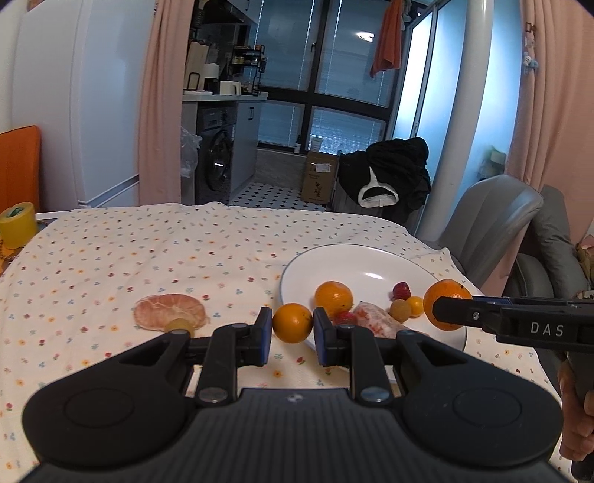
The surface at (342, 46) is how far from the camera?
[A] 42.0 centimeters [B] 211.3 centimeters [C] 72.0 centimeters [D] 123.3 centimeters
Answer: B
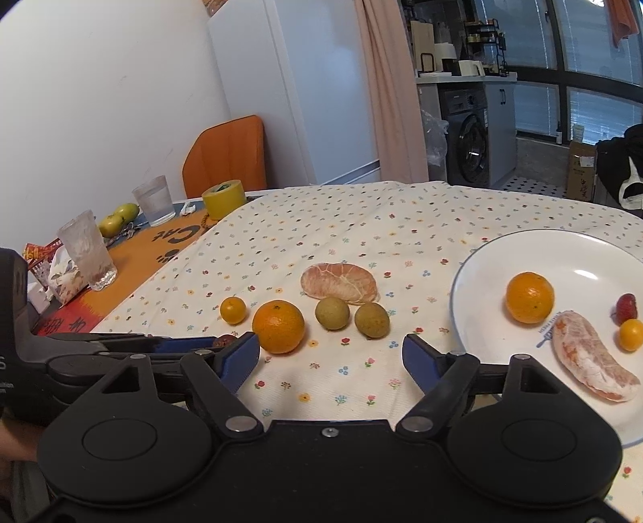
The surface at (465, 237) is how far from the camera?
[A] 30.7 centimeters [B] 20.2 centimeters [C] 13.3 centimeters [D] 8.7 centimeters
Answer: A
